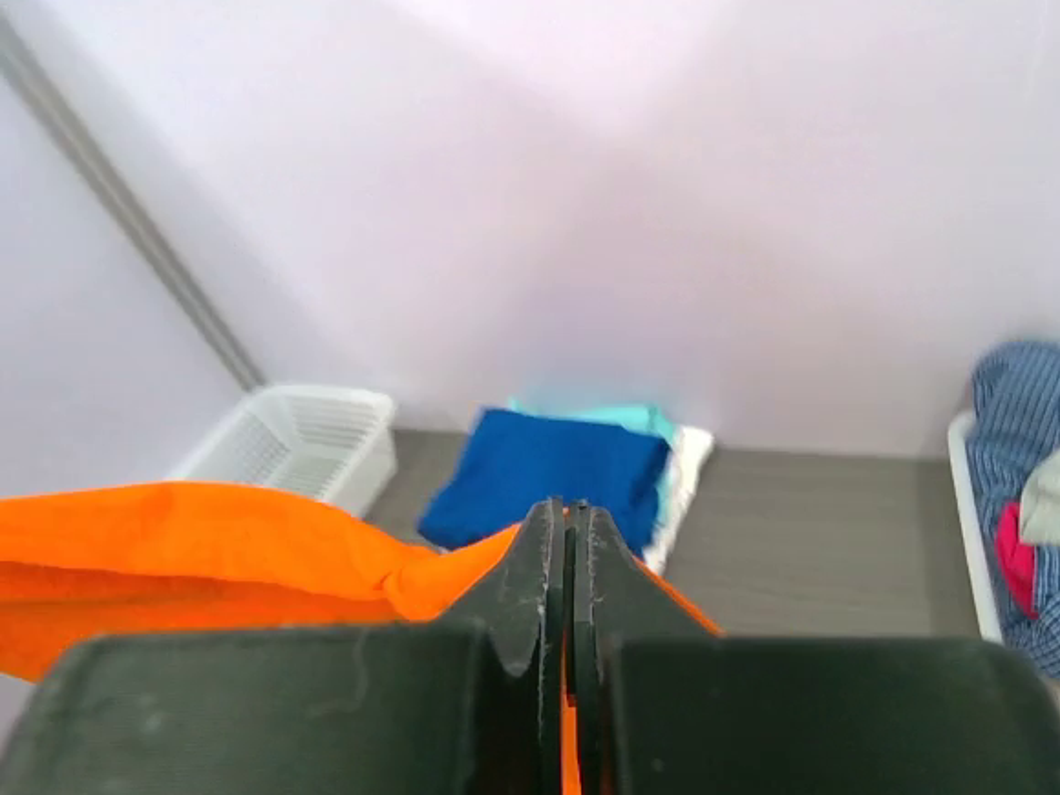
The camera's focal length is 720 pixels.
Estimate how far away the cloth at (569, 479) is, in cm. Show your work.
Real span ≈ 22.3 cm
Endpoints: (454, 478), (659, 480)
Apparent span = √((659 − 454)² + (480 − 478)²) = 205 px
Distance = focal length × real span / apparent span = 720 × 22.3 / 205 = 78.3 cm
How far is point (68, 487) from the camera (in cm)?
82.9
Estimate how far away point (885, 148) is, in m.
0.563
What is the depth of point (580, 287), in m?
0.758
